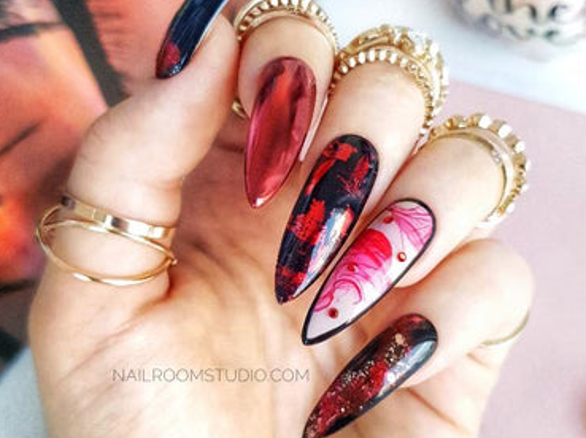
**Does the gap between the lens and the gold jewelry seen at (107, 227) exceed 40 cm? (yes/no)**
no

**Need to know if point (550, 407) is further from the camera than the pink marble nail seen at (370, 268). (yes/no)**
yes

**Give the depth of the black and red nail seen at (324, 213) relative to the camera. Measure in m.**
around 0.175 m

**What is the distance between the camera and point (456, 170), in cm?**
around 19.2 cm

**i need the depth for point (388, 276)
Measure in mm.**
around 177 mm

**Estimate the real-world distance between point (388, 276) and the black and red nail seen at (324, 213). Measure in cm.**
around 1.3 cm

